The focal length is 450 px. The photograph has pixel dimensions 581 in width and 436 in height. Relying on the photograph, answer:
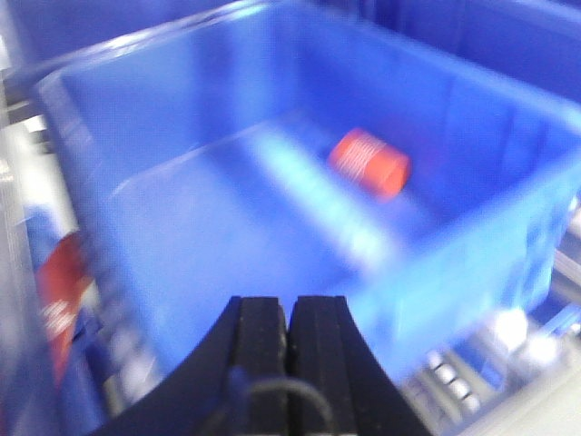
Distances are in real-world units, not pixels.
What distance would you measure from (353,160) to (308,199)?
65mm

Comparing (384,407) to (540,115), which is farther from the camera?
(540,115)

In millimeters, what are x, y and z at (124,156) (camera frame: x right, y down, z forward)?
(-181, -49, 535)

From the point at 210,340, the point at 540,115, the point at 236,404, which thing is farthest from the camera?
the point at 540,115

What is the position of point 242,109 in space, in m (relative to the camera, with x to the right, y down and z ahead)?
(-0.045, -0.114, 0.578)

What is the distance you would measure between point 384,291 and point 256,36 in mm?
406

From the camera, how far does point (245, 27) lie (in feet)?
1.749

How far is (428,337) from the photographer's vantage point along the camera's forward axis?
303mm

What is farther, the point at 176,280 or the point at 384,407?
the point at 176,280

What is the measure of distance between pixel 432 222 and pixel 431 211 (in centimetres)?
1.4

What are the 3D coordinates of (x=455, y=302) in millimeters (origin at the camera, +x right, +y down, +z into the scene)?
(117, 69, 296)

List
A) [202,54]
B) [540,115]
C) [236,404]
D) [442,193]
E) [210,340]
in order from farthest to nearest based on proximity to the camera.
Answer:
[202,54]
[442,193]
[540,115]
[210,340]
[236,404]

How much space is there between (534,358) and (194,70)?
1.475 ft

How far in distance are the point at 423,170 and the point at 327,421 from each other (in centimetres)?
40.6

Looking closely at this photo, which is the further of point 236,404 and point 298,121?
point 298,121

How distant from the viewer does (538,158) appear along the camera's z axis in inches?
13.01

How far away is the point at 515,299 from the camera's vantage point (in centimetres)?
36.7

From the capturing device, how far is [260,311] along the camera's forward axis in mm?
102

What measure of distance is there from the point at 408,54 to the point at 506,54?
0.155 m

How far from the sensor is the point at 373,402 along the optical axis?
2.89 inches

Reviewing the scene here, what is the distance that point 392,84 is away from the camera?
45.2 centimetres

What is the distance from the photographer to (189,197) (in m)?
0.516

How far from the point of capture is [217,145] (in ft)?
1.889
